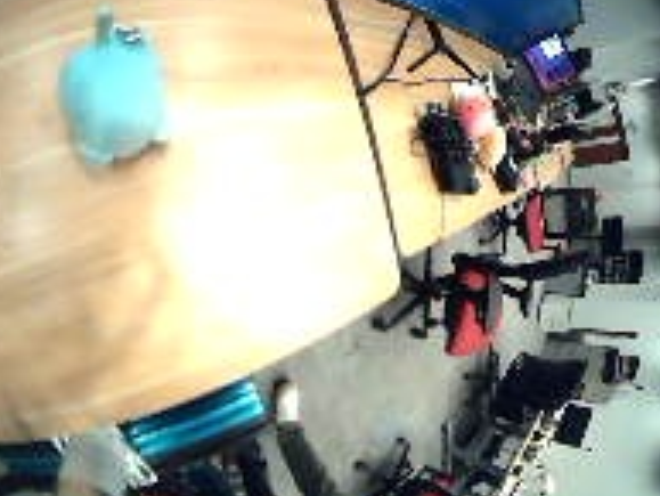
[request] am i right that the spot at pixel (459, 183) is further from camera than the spot at pixel (353, 237)
[reply] Yes.
[request] am i right that the spot at pixel (559, 141) is further from camera than the spot at pixel (425, 395)
[reply] No.
[request] am i right that the spot at pixel (309, 395) is further from camera than the spot at pixel (148, 59)
[reply] Yes.
[request] How far away from the viewer does the spot at pixel (285, 371) sit in mm? Leave out the unit.
[reply] 1110
